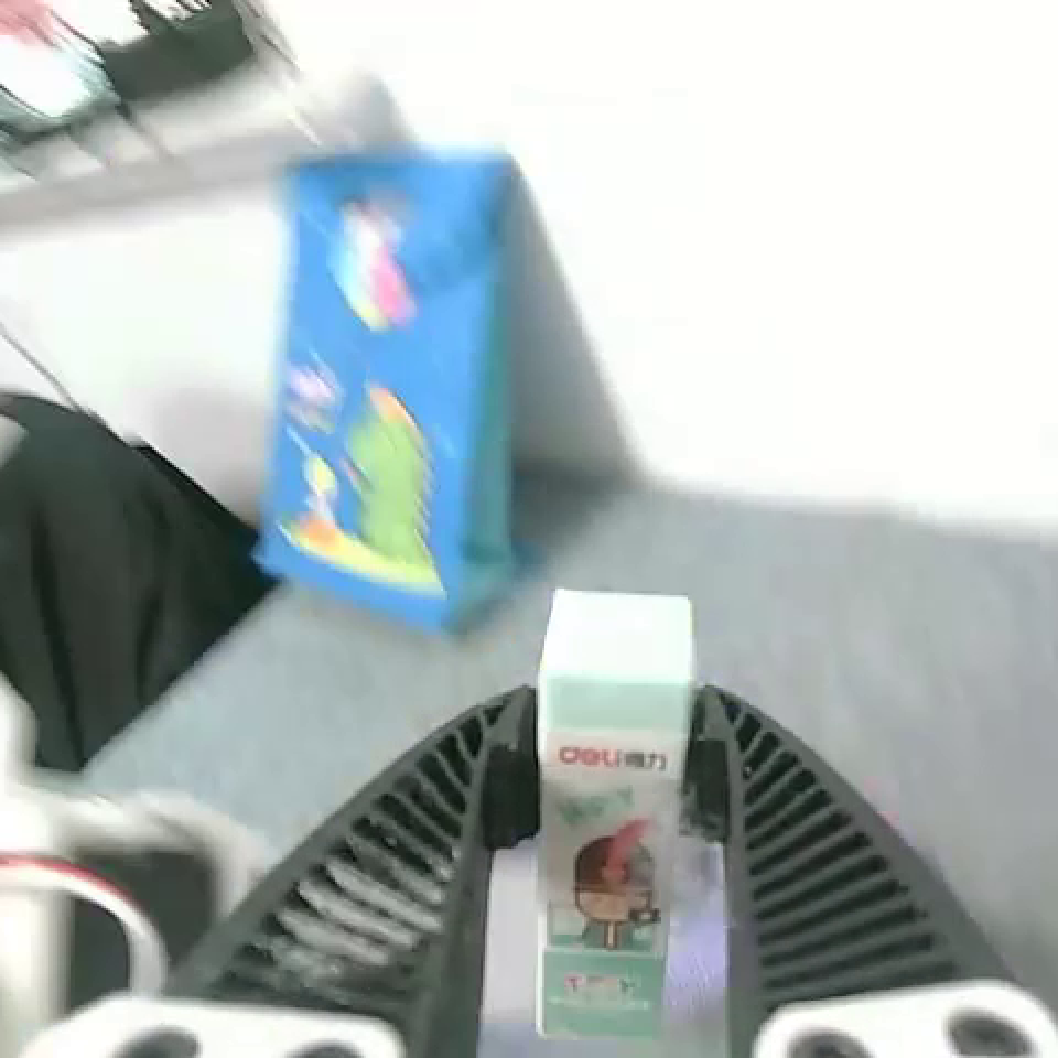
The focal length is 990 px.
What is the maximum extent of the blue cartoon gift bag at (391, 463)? 27 centimetres
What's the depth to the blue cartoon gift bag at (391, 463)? 61 centimetres
